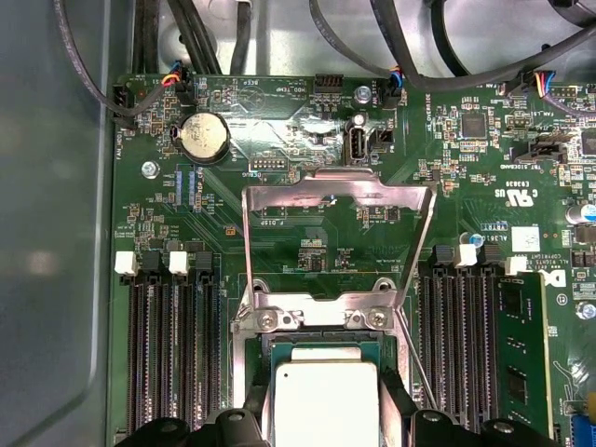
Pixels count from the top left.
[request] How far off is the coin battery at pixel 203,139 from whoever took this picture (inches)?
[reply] 6.2
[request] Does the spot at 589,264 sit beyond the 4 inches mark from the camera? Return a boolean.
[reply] True
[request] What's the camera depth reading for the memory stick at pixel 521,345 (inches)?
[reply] 5.6
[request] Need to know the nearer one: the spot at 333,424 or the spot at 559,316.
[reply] spot at 333,424
